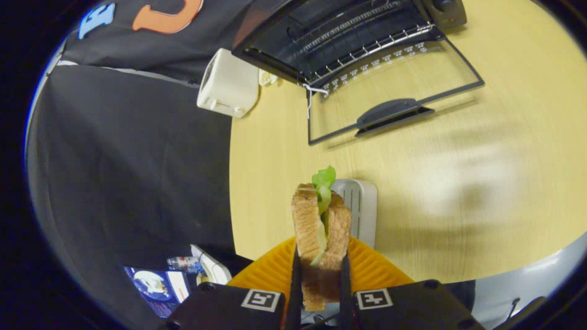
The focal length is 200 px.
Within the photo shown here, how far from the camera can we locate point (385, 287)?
0.064 meters

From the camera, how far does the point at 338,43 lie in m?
0.281

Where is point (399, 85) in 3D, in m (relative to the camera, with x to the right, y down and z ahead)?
(0.154, -0.138, 0.241)

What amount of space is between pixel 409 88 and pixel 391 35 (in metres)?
0.111

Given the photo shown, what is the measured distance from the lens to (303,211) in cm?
11.6

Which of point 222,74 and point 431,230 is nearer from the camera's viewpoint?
point 431,230

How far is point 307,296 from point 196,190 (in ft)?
2.660

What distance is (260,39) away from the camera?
9.41 inches

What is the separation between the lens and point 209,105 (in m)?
0.474

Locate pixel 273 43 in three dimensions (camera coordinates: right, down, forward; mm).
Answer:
(-42, -228, 266)

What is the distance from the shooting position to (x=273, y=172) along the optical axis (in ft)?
1.425

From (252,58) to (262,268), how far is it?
310mm

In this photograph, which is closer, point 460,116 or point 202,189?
point 460,116

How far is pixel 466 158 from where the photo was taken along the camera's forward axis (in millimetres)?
162

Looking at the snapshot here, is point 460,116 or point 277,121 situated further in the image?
point 277,121

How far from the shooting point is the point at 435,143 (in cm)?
19.6

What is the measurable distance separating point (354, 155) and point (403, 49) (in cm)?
21.9
